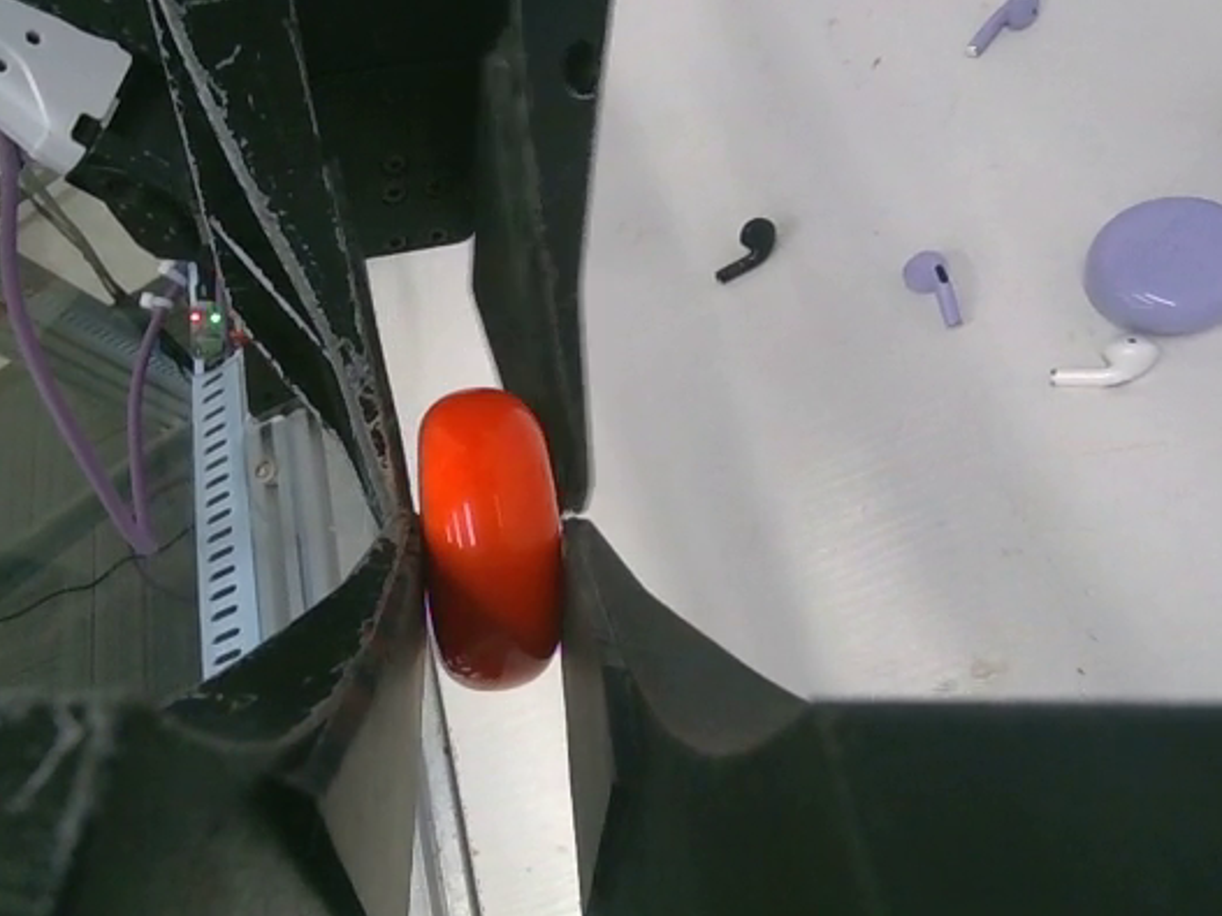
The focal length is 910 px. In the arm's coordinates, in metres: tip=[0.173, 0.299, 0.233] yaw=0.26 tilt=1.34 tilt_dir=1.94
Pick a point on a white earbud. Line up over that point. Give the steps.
White earbud: at (1132, 360)
Going straight down, the gripper lands at: (498, 535)
Error right in the image ≈ 0.139 m
Error up in the image ≈ 0.104 m
Image right, in the arm's axes = (cos(yaw), sin(yaw)) = (cos(0.26), sin(0.26)) = (0.966, 0.257)
Image up, in the arm's axes = (-sin(yaw), cos(yaw)) = (-0.257, 0.966)
Move = error right × image right + error up × image up = 0.139 × (0.966, 0.257) + 0.104 × (-0.257, 0.966) = (0.108, 0.136) m
Target = tip + move = (0.173, 0.299) + (0.108, 0.136) = (0.281, 0.435) m
Distance to move = √(0.108² + 0.136²) = 0.174 m
Lined up before moving (within 0.02 m)? 0.174 ≥ 0.02, so no
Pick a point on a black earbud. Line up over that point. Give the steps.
Black earbud: at (752, 249)
Going straight down, the gripper lands at: (498, 535)
Error right in the image ≈ 0.019 m
Error up in the image ≈ 0.187 m
Image right, in the arm's axes = (cos(yaw), sin(yaw)) = (cos(0.26), sin(0.26)) = (0.966, 0.257)
Image up, in the arm's axes = (-sin(yaw), cos(yaw)) = (-0.257, 0.966)
Move = error right × image right + error up × image up = 0.019 × (0.966, 0.257) + 0.187 × (-0.257, 0.966) = (-0.030, 0.186) m
Target = tip + move = (0.173, 0.299) + (-0.030, 0.186) = (0.143, 0.485) m
Distance to move = √((-0.030)² + 0.186²) = 0.188 m
Lined up before moving (within 0.02 m)? 0.188 ≥ 0.02, so no
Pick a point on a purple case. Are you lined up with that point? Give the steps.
Purple case: at (1169, 267)
Going straight down, the gripper lands at: (498, 535)
Error right in the image ≈ 0.156 m
Error up in the image ≈ 0.130 m
Image right, in the arm's axes = (cos(yaw), sin(yaw)) = (cos(0.26), sin(0.26)) = (0.966, 0.257)
Image up, in the arm's axes = (-sin(yaw), cos(yaw)) = (-0.257, 0.966)
Move = error right × image right + error up × image up = 0.156 × (0.966, 0.257) + 0.130 × (-0.257, 0.966) = (0.117, 0.166) m
Target = tip + move = (0.173, 0.299) + (0.117, 0.166) = (0.290, 0.465) m
Distance to move = √(0.117² + 0.166²) = 0.203 m
Lined up (within 0.02 m)? 0.203 ≥ 0.02, so no
